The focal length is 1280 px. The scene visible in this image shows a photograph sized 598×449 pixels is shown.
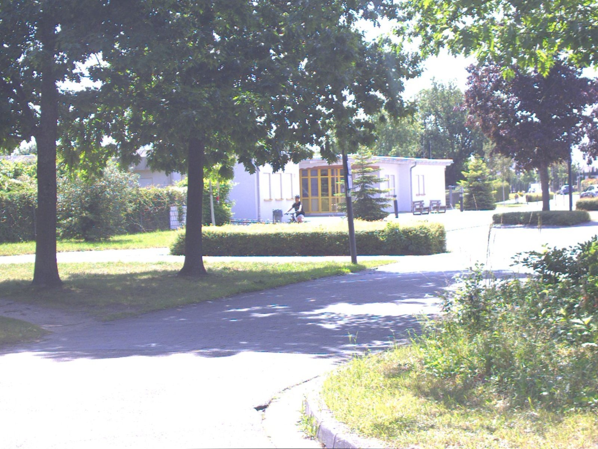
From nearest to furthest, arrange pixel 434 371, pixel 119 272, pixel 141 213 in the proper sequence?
1. pixel 434 371
2. pixel 119 272
3. pixel 141 213

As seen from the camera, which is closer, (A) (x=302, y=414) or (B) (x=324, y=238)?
(A) (x=302, y=414)

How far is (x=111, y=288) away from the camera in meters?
22.7

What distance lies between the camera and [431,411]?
8897 mm

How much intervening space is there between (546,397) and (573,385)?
360 mm

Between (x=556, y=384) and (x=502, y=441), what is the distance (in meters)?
1.53

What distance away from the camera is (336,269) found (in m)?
27.2

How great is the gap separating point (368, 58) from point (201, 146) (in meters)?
4.87

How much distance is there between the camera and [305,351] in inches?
551

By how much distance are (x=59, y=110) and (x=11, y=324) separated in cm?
660

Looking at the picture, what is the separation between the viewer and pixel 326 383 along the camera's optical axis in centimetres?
1081

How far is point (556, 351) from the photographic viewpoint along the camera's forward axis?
9.73 meters

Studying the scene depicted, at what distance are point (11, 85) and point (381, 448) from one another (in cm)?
1756

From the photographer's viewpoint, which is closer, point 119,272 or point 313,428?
point 313,428

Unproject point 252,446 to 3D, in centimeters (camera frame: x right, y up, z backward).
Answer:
(-31, -147, -856)

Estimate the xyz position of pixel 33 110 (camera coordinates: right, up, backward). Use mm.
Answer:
(-4863, 2068, -23424)

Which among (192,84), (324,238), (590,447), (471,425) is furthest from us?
(324,238)

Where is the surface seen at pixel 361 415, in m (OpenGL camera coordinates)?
(0.43, -1.30, -8.81)

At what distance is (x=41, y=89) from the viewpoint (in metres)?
21.9

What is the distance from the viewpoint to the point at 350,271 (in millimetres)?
26717

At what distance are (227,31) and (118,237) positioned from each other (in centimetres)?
1948

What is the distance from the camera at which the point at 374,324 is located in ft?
54.8
